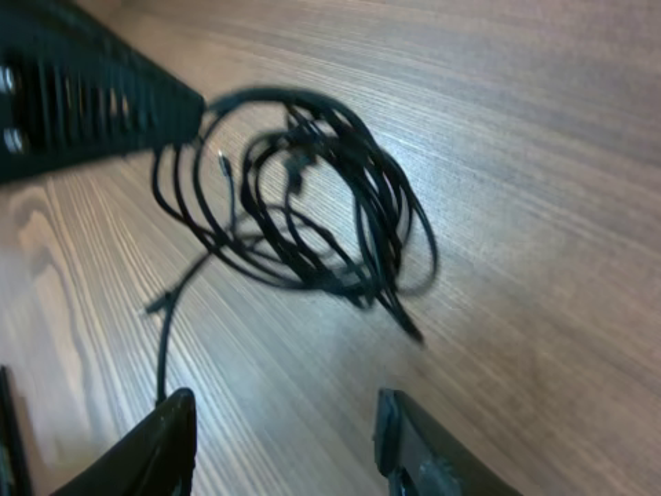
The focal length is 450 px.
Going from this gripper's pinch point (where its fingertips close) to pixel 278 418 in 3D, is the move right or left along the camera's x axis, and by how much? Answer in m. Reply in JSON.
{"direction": "left", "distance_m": 0.028}

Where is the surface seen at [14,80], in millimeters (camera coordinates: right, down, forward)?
(-104, -55, 137)

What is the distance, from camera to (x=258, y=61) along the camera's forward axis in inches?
18.48

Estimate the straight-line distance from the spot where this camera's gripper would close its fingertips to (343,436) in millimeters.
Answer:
203

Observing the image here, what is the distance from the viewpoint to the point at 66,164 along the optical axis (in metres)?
0.157

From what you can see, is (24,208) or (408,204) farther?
(24,208)

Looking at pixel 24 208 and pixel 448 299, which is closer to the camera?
pixel 448 299

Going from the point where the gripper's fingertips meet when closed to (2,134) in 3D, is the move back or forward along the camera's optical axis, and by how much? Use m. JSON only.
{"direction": "forward", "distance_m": 0.048}

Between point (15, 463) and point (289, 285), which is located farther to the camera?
point (15, 463)

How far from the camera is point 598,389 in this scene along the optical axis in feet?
0.749

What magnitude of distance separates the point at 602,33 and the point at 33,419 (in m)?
0.591

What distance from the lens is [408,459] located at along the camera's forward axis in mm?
78

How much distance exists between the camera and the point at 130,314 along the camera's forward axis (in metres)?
0.422

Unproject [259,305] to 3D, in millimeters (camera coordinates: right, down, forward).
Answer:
(-56, 45, 348)

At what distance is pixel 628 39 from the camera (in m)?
0.286

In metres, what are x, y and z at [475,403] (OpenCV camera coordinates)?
(0.079, 0.085, 0.251)

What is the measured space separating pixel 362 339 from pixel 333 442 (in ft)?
0.219

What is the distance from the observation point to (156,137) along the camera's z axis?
0.528ft

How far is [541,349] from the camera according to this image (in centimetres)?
24.6

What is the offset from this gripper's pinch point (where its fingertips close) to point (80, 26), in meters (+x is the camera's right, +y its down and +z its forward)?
(-0.078, -0.111, 0.051)

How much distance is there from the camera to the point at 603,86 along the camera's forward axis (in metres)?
0.282

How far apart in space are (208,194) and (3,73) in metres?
0.294

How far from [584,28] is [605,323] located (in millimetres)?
194

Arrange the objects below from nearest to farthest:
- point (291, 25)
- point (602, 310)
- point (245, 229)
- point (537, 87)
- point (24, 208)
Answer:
point (602, 310) → point (537, 87) → point (245, 229) → point (291, 25) → point (24, 208)

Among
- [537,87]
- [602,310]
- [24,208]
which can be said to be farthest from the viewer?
[24,208]

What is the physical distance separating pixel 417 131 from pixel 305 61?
0.161 m

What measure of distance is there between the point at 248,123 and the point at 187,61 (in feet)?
0.601
